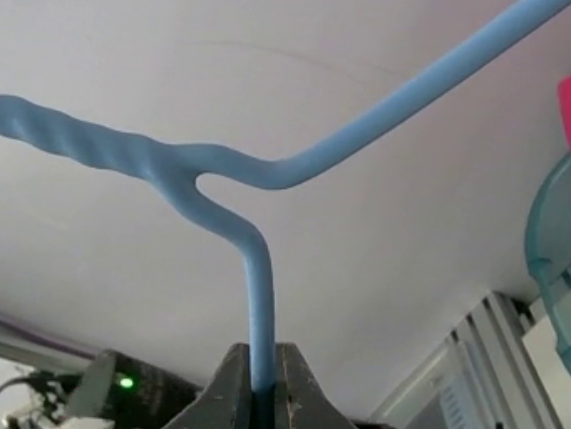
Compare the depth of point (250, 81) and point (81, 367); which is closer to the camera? Of point (81, 367) and point (250, 81), the one nearer the lens is point (250, 81).
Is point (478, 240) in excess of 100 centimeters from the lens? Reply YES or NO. NO
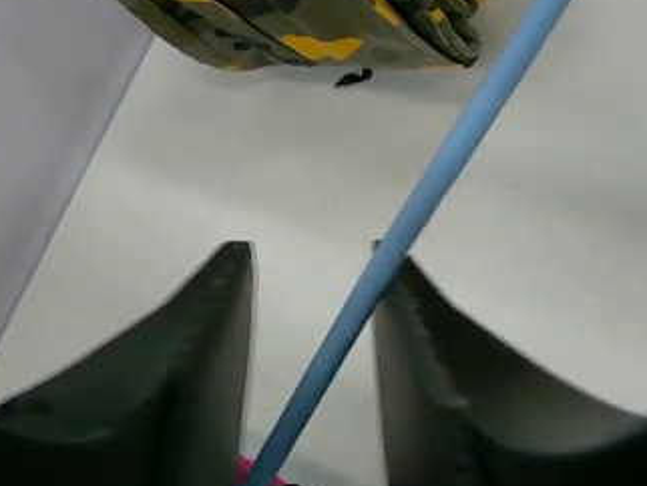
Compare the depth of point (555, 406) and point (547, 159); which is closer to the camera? Of point (547, 159) and point (555, 406), the one nearer the lens is point (555, 406).
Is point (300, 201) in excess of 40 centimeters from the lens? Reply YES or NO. YES
